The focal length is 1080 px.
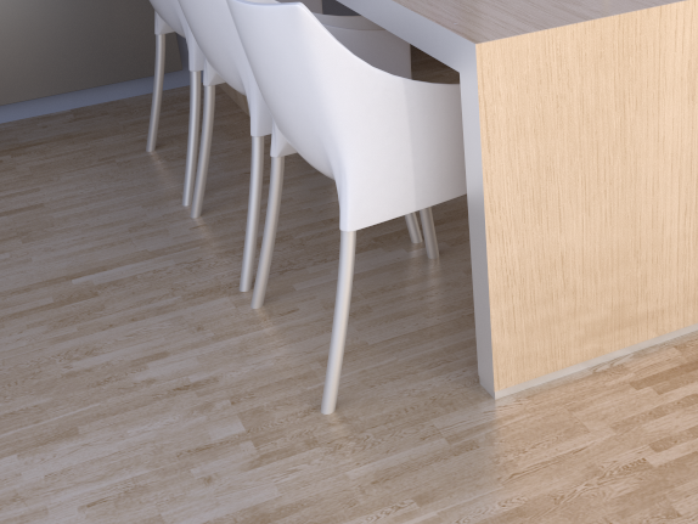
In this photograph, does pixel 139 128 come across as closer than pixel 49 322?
No

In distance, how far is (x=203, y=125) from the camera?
2910 mm

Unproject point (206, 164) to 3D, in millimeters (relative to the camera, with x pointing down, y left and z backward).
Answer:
(-260, 380, -2956)

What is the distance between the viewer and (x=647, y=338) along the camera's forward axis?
2.19 metres

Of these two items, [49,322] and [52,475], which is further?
[49,322]

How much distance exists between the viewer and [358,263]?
8.81 ft

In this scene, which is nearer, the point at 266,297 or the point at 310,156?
the point at 310,156

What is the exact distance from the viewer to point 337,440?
6.73 ft

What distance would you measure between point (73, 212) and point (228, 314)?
32.7 inches

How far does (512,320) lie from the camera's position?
2039mm

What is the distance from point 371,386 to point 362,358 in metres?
0.11

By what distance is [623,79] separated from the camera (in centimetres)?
191

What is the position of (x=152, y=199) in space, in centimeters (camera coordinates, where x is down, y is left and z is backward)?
(-18, 56, -316)

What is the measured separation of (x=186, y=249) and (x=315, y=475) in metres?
1.04

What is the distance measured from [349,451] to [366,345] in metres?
0.37

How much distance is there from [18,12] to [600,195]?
2394 mm

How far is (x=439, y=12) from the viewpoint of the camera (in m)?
1.96

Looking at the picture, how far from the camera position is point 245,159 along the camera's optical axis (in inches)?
133

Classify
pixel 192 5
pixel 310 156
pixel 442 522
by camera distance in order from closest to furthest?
1. pixel 442 522
2. pixel 310 156
3. pixel 192 5

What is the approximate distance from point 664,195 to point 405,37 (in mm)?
585

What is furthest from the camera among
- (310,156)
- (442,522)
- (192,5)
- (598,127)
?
(192,5)

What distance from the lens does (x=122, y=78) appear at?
3893 mm

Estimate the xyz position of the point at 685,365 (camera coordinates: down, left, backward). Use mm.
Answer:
(210, -682, -2134)
